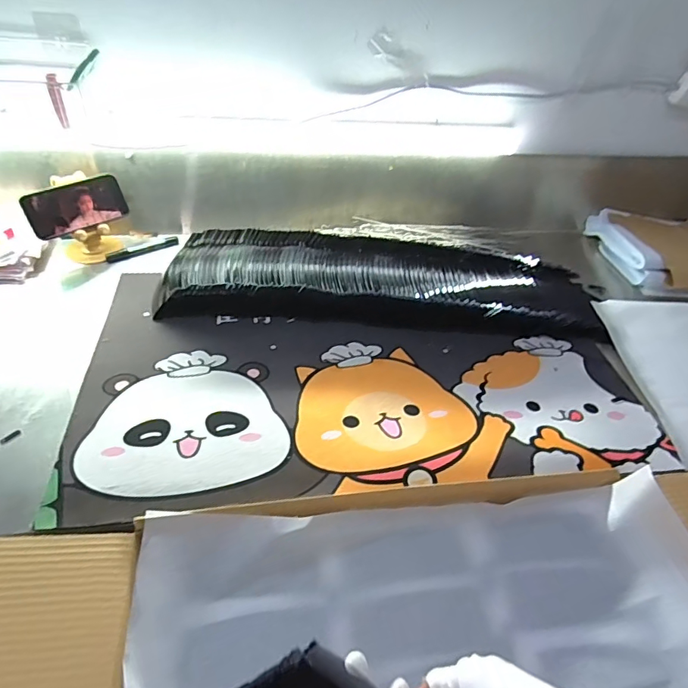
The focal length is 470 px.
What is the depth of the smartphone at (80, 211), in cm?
85.1
